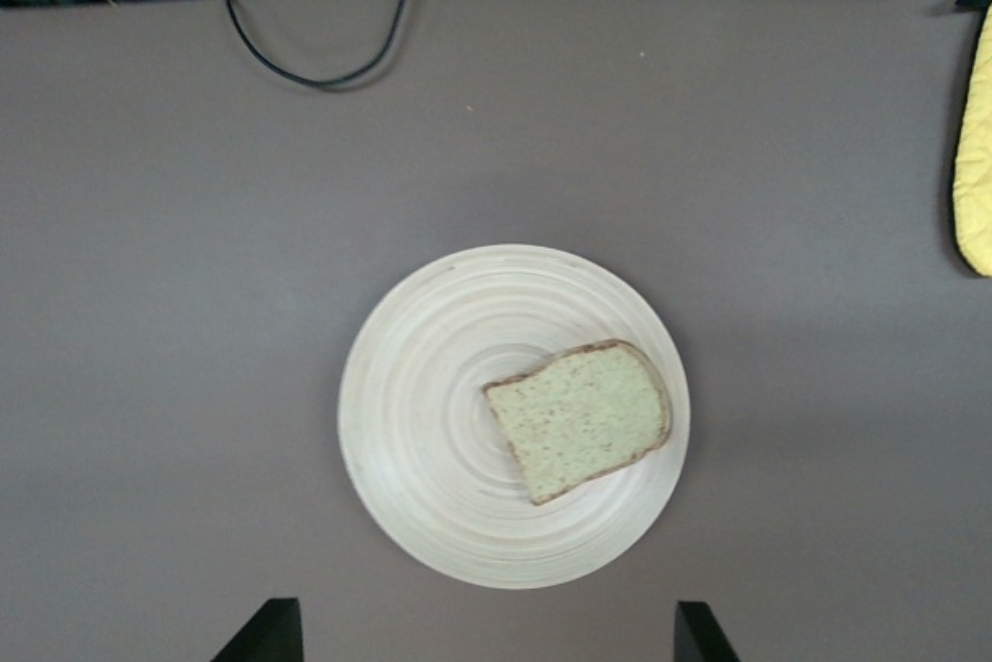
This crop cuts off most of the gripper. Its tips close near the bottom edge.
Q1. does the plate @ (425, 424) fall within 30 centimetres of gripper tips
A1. no

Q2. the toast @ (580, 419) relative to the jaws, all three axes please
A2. 5.5 centimetres to the right, then 1.1 centimetres up, then 38.5 centimetres forward

